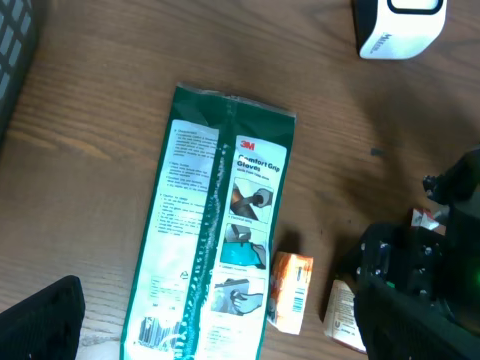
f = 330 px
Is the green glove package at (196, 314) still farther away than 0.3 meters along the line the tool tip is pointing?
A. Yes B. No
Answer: B. No
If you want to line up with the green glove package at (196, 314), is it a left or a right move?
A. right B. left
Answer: B. left
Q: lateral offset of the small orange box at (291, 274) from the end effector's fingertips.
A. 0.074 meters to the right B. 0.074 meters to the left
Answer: A. 0.074 meters to the right
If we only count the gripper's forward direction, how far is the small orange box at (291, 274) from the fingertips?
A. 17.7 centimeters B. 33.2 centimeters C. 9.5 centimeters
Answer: A. 17.7 centimeters
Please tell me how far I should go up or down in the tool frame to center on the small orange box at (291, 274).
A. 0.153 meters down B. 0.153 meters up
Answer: A. 0.153 meters down
